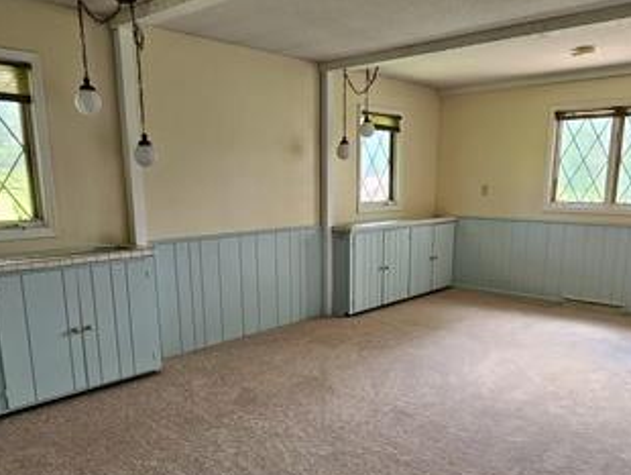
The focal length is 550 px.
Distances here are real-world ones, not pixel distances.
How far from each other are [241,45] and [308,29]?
0.74m

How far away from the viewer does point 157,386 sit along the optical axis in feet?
11.9

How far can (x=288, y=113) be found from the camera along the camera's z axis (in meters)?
5.14

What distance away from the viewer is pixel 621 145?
17.8 ft

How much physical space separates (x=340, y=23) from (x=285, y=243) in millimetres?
1932

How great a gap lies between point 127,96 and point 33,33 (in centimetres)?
62

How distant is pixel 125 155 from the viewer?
13.3 ft

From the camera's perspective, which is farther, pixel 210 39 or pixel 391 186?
pixel 391 186

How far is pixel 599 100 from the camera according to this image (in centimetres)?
551

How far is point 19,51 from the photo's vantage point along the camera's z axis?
11.7 ft

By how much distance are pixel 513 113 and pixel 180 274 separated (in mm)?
4059

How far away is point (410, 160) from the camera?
21.2 ft

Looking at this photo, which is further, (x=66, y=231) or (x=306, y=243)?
(x=306, y=243)

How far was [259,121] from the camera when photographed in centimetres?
492

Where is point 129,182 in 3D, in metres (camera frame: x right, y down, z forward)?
(-1.30, -0.36, 4.07)

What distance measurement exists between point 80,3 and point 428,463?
3.40m

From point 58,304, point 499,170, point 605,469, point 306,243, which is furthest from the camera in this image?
point 499,170

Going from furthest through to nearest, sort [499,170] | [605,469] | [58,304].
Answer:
[499,170] → [58,304] → [605,469]

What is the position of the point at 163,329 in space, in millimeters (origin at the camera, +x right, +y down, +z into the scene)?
(-1141, 719, 4236)

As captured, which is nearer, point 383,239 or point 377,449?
point 377,449

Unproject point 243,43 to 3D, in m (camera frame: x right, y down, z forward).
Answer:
(-0.55, -1.51, 4.70)

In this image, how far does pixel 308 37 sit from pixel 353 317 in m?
2.49

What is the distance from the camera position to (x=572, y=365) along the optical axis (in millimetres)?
3836
